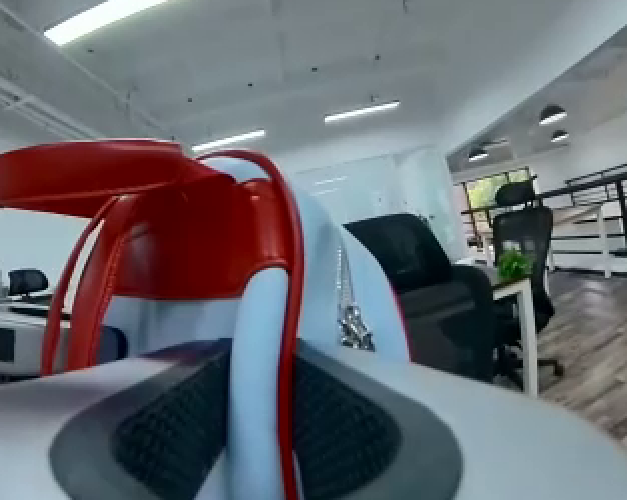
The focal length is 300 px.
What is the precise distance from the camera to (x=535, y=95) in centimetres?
310.3

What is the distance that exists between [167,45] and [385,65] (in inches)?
141.21

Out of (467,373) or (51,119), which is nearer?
(467,373)

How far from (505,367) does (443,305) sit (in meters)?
1.574

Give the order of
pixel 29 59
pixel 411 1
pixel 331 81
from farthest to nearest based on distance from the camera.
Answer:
pixel 331 81 > pixel 411 1 > pixel 29 59

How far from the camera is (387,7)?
3.099 m

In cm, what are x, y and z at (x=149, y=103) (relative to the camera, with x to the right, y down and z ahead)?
(-261.9, -232.7, 399.8)

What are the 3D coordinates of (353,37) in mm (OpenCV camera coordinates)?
(673, -2962, 3641)

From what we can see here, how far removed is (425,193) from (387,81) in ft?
7.286

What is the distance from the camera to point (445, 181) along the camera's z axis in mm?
5700

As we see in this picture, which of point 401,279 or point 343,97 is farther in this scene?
point 343,97

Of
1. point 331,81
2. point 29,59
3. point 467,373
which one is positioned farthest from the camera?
point 331,81

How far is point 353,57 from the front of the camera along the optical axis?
4179mm

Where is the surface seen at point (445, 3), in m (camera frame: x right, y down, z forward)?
(1.915, -3.141, 3.118)

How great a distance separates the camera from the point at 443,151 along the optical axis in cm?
567.9

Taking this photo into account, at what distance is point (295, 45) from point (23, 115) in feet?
11.354

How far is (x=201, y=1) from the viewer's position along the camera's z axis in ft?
7.553

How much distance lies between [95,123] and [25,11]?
1.694m

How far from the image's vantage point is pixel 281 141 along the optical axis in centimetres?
558.0

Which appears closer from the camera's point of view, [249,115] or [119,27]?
[119,27]

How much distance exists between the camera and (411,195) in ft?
18.559

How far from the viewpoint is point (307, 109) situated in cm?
548.1

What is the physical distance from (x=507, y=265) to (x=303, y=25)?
3.538 meters
